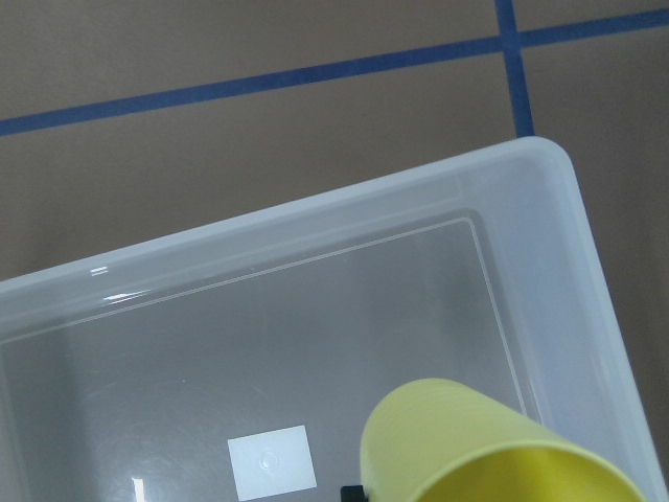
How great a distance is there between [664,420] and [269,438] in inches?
8.36

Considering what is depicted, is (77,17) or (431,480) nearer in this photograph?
(431,480)

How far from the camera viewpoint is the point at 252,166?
27.6 centimetres

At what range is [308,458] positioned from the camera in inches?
10.46

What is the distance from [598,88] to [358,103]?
133mm

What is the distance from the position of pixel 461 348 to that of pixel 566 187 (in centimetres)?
11.9

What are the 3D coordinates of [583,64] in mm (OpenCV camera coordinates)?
(138, -105, 269)

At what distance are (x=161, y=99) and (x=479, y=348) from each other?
0.747 ft

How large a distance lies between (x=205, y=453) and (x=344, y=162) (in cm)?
17.9

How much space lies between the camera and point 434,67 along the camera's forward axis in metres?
0.273

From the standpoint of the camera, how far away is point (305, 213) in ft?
0.627

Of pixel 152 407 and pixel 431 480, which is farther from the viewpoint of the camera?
pixel 152 407

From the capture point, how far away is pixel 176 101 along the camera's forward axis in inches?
11.04

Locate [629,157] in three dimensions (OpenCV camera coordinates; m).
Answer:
(0.161, -0.053, 0.265)

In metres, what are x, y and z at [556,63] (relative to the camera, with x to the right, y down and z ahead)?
(0.123, -0.106, 0.270)

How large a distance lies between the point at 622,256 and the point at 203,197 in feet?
0.767

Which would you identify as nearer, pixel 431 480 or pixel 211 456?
pixel 431 480

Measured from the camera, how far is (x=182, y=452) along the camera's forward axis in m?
0.270

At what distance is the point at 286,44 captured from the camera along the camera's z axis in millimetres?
279

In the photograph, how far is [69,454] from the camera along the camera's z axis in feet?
0.896

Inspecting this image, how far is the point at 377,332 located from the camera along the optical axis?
267 mm
